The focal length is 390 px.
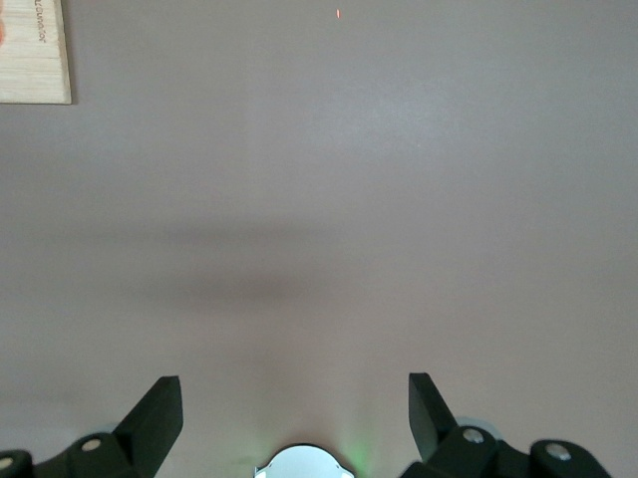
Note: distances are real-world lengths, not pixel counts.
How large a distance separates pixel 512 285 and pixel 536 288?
42mm

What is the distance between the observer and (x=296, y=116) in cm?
60.4

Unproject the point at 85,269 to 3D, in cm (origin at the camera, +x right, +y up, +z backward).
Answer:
(-40.9, -5.0, -66.2)

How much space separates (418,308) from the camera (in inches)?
26.11

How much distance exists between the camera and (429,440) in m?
0.123

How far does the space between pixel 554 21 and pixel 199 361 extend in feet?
2.612

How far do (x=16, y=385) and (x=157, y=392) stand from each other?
31.46 inches

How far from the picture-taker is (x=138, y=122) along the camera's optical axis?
61.1 centimetres

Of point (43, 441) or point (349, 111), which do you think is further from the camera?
point (43, 441)

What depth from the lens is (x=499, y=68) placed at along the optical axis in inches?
22.97

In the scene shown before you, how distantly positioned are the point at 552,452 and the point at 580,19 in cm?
69.0

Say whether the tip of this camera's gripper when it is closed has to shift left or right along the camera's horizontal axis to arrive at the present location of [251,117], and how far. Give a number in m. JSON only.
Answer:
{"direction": "left", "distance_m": 0.099}

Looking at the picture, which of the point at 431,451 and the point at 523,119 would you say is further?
the point at 523,119

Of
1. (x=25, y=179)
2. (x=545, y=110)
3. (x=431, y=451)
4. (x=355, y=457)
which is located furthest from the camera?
(x=355, y=457)

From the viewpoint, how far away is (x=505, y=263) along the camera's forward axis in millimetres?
644

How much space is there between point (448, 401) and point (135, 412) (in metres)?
0.689

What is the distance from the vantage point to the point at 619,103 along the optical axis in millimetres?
589

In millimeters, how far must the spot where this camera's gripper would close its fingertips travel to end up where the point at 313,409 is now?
599

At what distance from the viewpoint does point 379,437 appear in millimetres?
716

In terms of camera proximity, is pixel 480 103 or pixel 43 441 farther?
pixel 43 441

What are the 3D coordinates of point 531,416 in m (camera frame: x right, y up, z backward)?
(0.385, -0.323, -0.699)

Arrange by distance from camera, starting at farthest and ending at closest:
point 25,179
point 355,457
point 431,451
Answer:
point 355,457, point 25,179, point 431,451

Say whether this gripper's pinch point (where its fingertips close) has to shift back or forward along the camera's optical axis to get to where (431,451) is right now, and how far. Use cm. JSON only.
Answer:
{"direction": "back", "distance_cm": 4.3}

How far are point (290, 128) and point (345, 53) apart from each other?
141 mm

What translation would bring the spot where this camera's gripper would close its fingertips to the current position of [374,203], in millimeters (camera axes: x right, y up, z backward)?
(97, 120, -465)

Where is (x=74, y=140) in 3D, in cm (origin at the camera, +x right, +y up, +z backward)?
(-40.0, 16.2, -61.9)

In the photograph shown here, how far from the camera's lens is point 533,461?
0.317 ft
